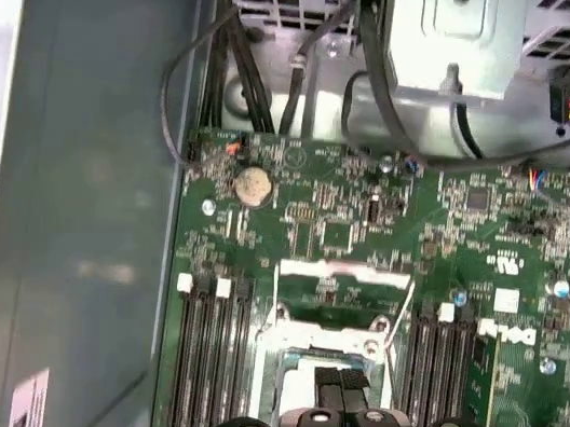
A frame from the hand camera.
The green circuit board at [317, 208] from point [527, 262], distance? Round it.
=> About 12 cm
How far does the green circuit board at [317, 208] lie from the point of view of this shot? Round it.
=> About 24 cm
What's the camera's distance to point [396, 260]? Round it.
=> About 23 cm
depth from camera for point [86, 384]
Round it.
=> About 17 cm
I'm checking: point [527, 262] further than 10 cm from the camera?
=> Yes
How far apart are point [396, 260] and point [496, 413] in real space, point to point? Round it.
=> About 10 cm
